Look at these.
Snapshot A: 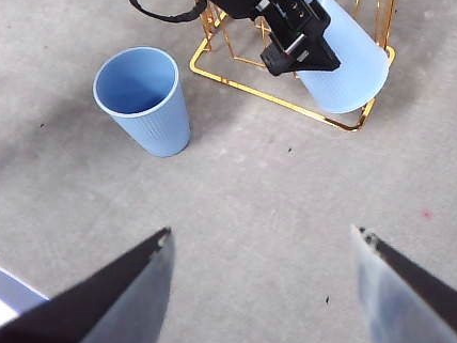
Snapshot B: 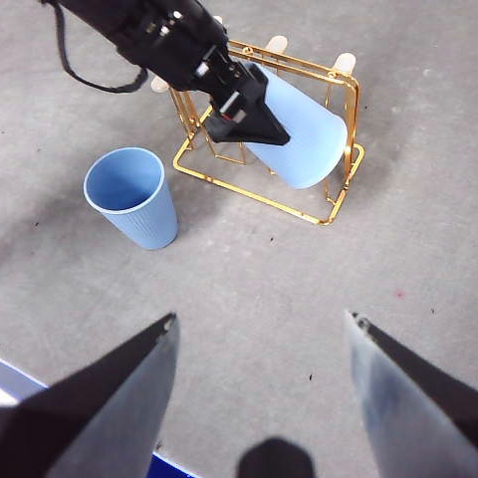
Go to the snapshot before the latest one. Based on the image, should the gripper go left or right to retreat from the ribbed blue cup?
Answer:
right
